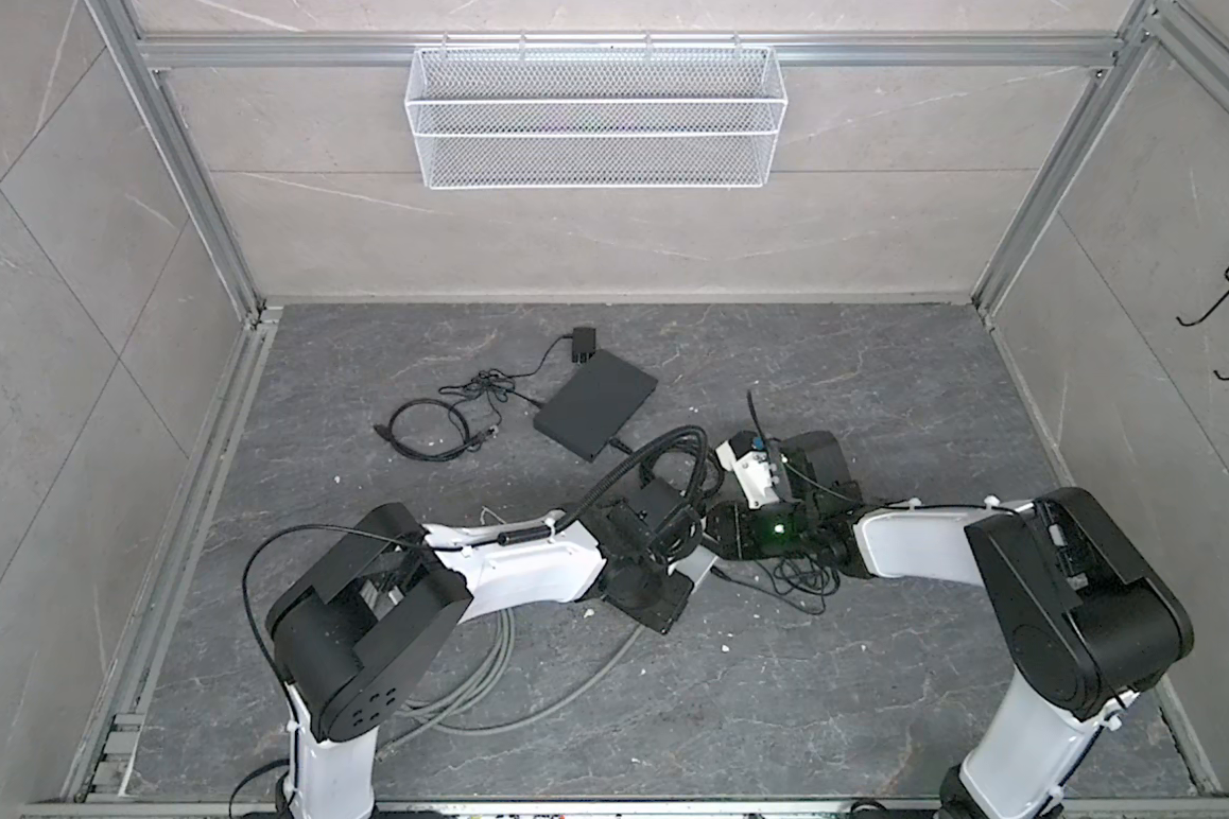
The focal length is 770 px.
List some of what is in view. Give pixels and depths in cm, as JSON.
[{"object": "black power adapter with cord", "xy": [584, 341], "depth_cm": 117.2}, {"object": "white wire mesh basket", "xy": [663, 122], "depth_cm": 90.9}, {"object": "small black coiled cable", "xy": [385, 429], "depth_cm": 106.6}]
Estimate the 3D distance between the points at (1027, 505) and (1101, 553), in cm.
5.5
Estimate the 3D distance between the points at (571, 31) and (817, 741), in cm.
85.0
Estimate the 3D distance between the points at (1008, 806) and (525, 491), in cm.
60.9
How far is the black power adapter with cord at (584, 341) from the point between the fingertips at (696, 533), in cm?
35.4
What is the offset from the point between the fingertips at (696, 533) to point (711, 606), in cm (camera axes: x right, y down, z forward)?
1.2, 7.9, -3.8
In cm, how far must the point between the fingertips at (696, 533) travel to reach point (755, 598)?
10.2
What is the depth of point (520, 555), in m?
0.577
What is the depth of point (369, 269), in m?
1.225
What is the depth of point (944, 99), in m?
1.011
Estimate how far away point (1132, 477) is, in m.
0.974
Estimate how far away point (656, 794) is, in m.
0.788
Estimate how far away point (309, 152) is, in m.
1.065
